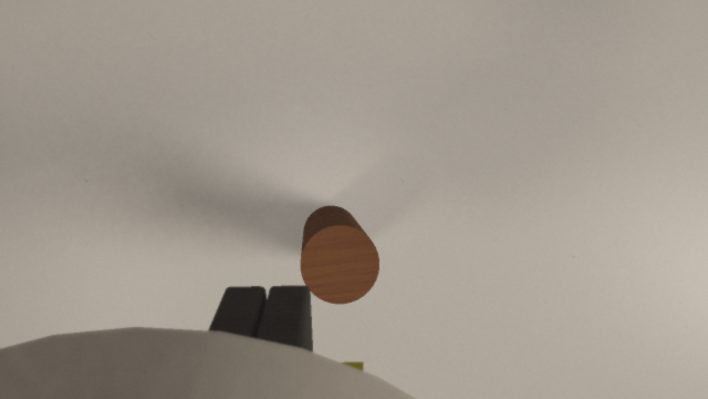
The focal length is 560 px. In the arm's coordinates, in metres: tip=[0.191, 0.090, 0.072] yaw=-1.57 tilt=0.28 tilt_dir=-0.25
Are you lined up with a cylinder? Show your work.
Cylinder: pixel (337, 256)
Spot straight below the gripper: (294, 223)
Offset right in the image ≈ 0.017 m
Offset up in the image ≈ -0.002 m
Image right, in the arm's axes = (cos(yaw), sin(yaw)) = (cos(-1.57), sin(-1.57)) = (0.001, -1.000)
Image up, in the arm's axes = (-sin(yaw), cos(yaw)) = (1.000, 0.001)
Move = offset right × image right + offset up × image up = 0.017 × (0.001, -1.000) + (-0.002) × (1.000, 0.001) = (-0.002, -0.017) m
Target = tip + move = (0.191, 0.090) + (-0.002, -0.017) = (0.189, 0.073) m
Distance to move = √((-0.002)² + (-0.017)²) = 0.017 m
Lined up (within 0.02 m)? 0.017 < 0.02, so yes
